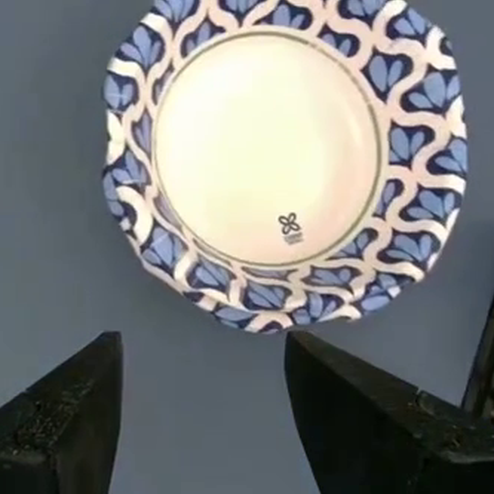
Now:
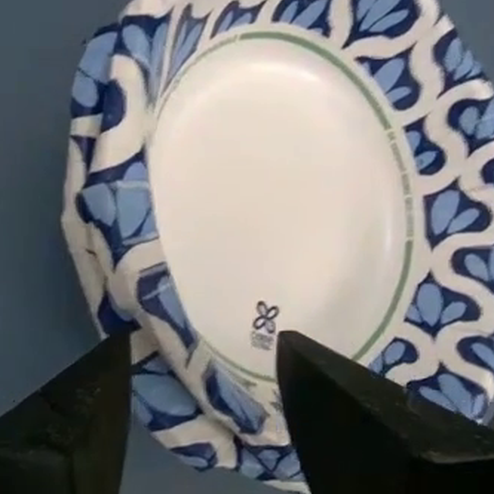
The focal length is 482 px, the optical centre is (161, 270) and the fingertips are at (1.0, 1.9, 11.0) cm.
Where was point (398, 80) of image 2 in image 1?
[291, 15]
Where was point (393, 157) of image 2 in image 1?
[324, 56]
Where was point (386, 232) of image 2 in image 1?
[348, 116]
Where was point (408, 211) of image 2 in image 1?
[357, 85]
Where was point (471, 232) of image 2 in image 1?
[404, 78]
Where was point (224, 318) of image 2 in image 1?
[261, 239]
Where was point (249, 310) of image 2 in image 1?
[276, 224]
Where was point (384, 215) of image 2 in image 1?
[342, 104]
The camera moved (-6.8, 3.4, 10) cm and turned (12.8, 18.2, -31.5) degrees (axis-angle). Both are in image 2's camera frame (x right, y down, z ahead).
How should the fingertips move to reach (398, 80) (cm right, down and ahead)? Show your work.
Match in image 1: (291, 15)
Lens distortion: small
With the camera's turn undone = (291, 15) rotated by (-12.8, -18.2, 31.5) degrees = (210, 198)
Shift in x = 210 - 398 = -188 px
Pixels from centre = 210 - 161 = 49 px
Depth = (focal length * move right - pixels from centre * move ahead) / shift = (482 * (-6.8) - 49 * 10) / (-188) = (-3277.6 - 490) / (-188) = -3767.6 / (-188) = 20.0 cm
Right of the camera = (x - centre x) * depth / focal length = (398 - 161) * 20.0 / 482 = 9.8 cm
Down from the camera = (y - centre y) * depth / focal length = (80 - 270) * 20.0 / 482 = -7.9 cm
Offset = (right, down, depth) - fingertips = (9.8, -7.9, 20.0) - (1.0, 1.9, 11.0) = (8.8, -9.8, 9.0) cm
Is that point where the fingertips would close? no
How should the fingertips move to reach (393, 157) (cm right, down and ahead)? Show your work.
Match in image 1: (324, 56)
Lens distortion: small
With the camera's turn undone = (324, 56) rotated by (-12.8, -18.2, 31.5) degrees = (216, 244)
Shift in x = 216 - 393 = -177 px
Pixels from centre = 216 - 161 = 55 px
Depth = (focal length * move right - pixels from centre * move ahead) / shift = (482 * (-6.8) - 55 * 10) / (-177) = (-3277.6 - 550) / (-177) = -3827.6 / (-177) = 21.6 cm
Right of the camera = (x - centre x) * depth / focal length = (393 - 161) * 21.6 / 482 = 10.4 cm
Down from the camera = (y - centre y) * depth / focal length = (157 - 270) * 21.6 / 482 = -5.1 cm
Offset = (right, down, depth) - fingertips = (10.4, -5.1, 21.6) - (1.0, 1.9, 11.0) = (9.4, -7.0, 10.6) cm
Is that point where the fingertips would close? no
